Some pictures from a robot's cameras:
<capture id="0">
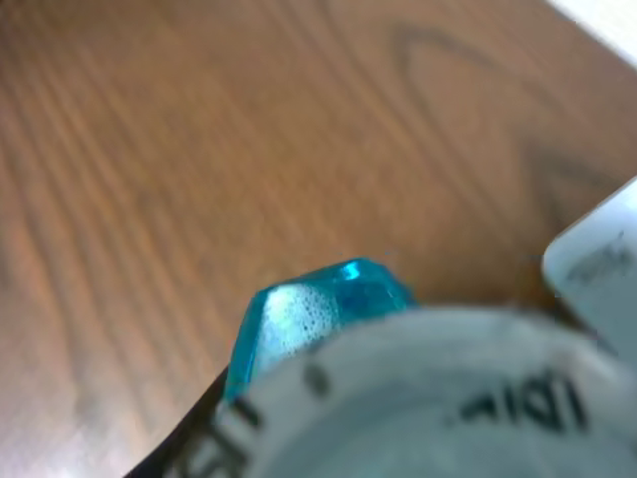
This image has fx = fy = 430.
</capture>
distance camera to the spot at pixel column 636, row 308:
0.164 m
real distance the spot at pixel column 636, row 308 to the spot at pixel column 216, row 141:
0.208 m
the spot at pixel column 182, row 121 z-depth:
0.235 m
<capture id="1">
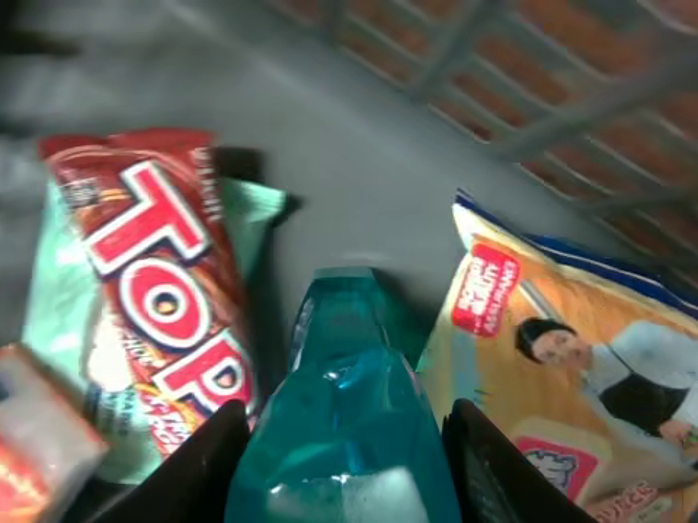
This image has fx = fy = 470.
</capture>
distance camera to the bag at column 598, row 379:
0.161 m
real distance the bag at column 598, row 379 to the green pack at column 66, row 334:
0.188 m
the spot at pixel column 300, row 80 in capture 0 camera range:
0.246 m
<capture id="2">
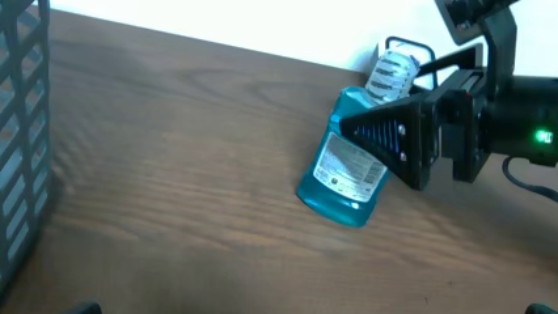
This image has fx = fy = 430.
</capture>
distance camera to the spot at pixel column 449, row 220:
0.460 m
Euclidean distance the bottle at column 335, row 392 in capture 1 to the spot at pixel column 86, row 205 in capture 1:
0.111 m
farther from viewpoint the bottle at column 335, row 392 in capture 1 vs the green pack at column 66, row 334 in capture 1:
the green pack
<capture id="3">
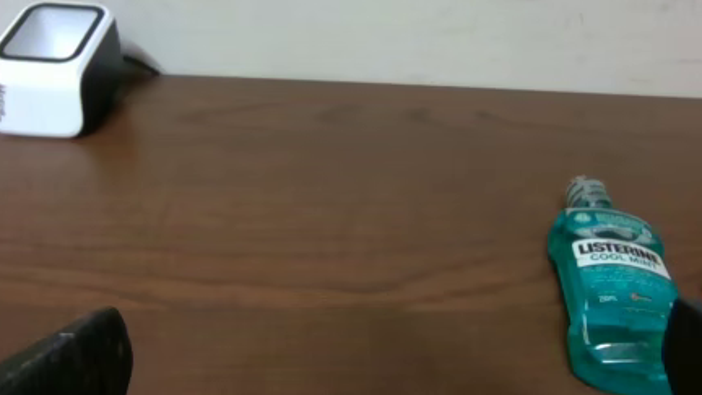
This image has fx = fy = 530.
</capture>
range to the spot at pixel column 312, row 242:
0.378 m
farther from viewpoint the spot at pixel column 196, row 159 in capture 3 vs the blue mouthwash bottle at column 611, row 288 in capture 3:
the spot at pixel column 196, row 159 in capture 3
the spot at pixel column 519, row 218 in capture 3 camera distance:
0.410 m
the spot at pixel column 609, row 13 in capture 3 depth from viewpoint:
0.571 m
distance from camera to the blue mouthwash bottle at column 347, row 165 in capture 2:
0.381 m
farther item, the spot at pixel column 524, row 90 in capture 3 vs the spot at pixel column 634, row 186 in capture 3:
the spot at pixel column 524, row 90 in capture 3
